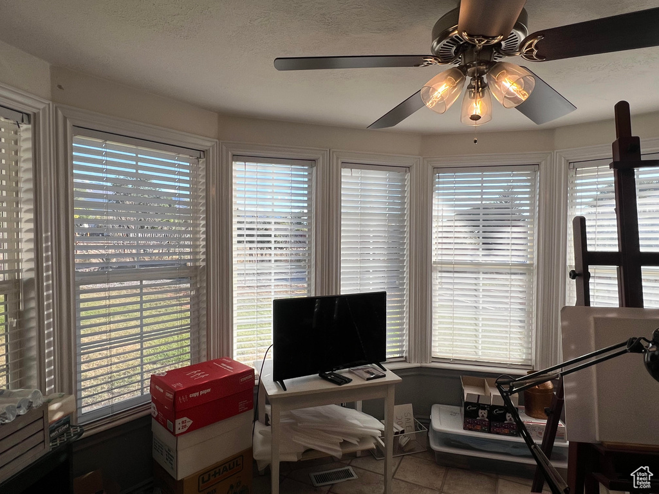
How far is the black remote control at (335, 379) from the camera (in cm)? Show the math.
Opposite edges: (320, 373), (347, 383)
Physical size across the view ≈ 17.5 cm
Apparent size = √((347 − 320)² + (383 − 373)²) = 29 px
Focal length ≈ 400 px
Depth = focal length × physical size ÷ apparent size = 400 × 17.5 ÷ 29 = 241.4 cm
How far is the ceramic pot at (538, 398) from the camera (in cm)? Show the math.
Opposite edges: (541, 383), (541, 419)
Physical size across the view ≈ 26.0 cm
Apparent size = 419 − 383 = 36 px
Depth = focal length × physical size ÷ apparent size = 400 × 26.0 ÷ 36 = 288.9 cm
